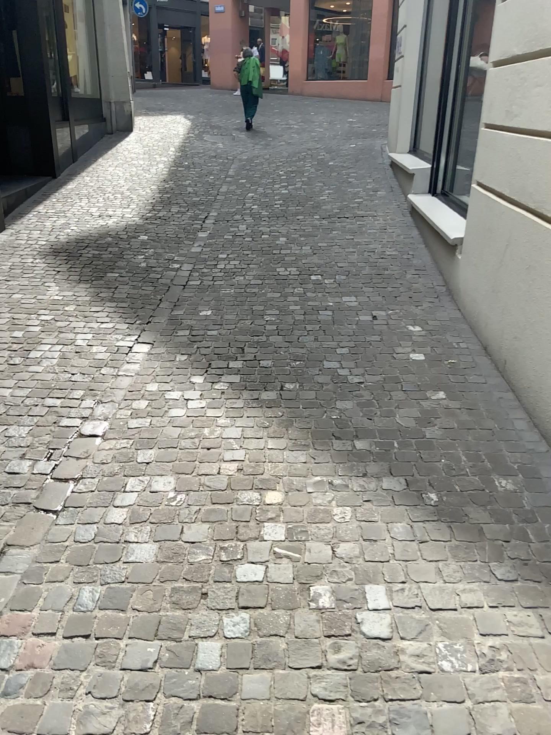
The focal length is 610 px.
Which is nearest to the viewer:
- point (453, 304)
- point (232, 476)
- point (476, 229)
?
point (232, 476)

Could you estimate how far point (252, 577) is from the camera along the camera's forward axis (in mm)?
2041

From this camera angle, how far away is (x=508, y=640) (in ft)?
5.91

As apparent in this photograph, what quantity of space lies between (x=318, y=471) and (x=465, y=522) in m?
0.63

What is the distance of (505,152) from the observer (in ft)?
11.3

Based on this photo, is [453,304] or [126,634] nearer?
[126,634]

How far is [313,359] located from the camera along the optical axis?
3.69 m

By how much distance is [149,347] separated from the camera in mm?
3854

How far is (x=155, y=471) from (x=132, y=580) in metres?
0.65

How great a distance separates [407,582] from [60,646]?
1.10m

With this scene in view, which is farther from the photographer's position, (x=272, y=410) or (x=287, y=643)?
(x=272, y=410)

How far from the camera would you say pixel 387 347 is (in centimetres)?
384

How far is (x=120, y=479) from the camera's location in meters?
2.56

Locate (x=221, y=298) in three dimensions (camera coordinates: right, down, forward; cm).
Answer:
(-41, -46, 465)

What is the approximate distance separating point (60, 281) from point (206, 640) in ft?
12.5

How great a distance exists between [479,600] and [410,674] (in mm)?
383

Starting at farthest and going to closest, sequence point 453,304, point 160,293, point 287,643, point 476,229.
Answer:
point 160,293 → point 453,304 → point 476,229 → point 287,643

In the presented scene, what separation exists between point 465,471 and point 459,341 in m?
1.49

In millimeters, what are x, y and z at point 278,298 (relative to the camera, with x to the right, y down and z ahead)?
(31, -464, 4652)

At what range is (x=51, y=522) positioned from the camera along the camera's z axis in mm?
2301

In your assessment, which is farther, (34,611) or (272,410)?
(272,410)

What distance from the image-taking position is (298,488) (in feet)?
8.23

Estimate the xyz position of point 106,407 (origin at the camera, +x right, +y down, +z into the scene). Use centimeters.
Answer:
(-86, 25, 314)
